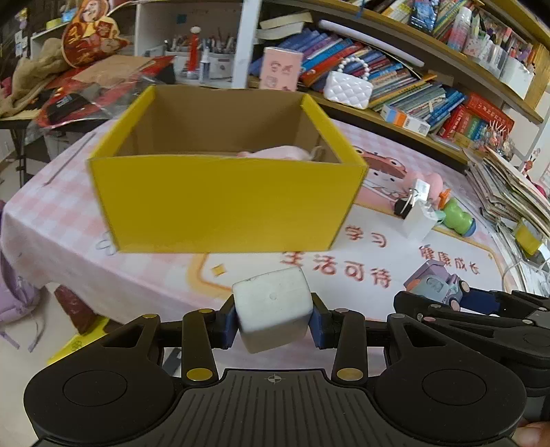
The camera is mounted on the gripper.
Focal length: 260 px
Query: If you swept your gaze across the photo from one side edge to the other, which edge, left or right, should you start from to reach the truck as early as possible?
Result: right
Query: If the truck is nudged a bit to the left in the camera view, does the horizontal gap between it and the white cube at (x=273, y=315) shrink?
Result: yes
